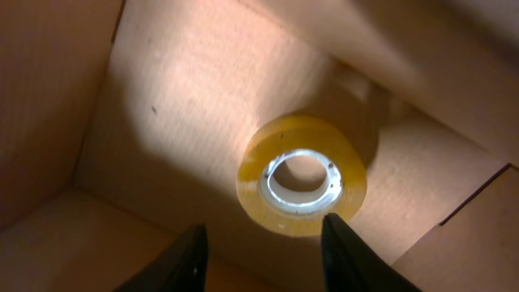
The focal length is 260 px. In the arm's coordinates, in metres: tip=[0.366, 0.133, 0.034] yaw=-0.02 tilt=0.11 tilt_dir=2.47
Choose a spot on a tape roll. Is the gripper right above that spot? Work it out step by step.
Tape roll: pixel (302, 173)
Going straight down, the gripper lands at: (262, 199)
Offset right in the image ≈ 0.019 m
Offset up in the image ≈ 0.005 m
Image right, in the arm's axes = (cos(yaw), sin(yaw)) = (cos(-0.02), sin(-0.02)) = (1.000, -0.020)
Image up, in the arm's axes = (-sin(yaw), cos(yaw)) = (0.020, 1.000)
Move = offset right · image right + offset up · image up = 0.019 · (1.000, -0.020) + 0.005 · (0.020, 1.000) = (0.019, 0.005) m
New position = tip + move = (0.366, 0.133) + (0.019, 0.005) = (0.385, 0.138) m
Length of the move = √(0.019² + 0.005²) = 0.01965 m
Lined up (within 0.02 m)? 0.01965 < 0.02, so yes
